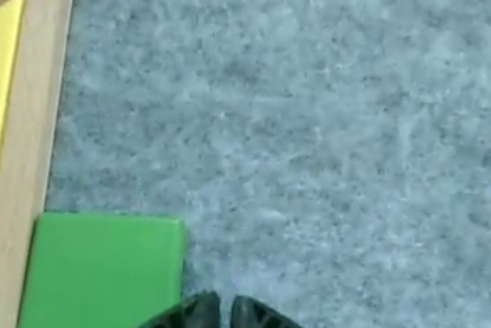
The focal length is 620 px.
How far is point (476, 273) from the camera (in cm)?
15.4
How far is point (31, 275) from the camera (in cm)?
14.6
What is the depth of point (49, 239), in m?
0.15
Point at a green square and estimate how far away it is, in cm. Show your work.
Location: (99, 288)
Endpoints: (25, 287), (181, 294)
Apparent size = √((181 − 25)² + (294 − 287)²) = 156 px
True size ≈ 3.6 cm
Distance = focal length × true size ÷ apparent size = 620 × 3.6 ÷ 156 = 14.3 cm
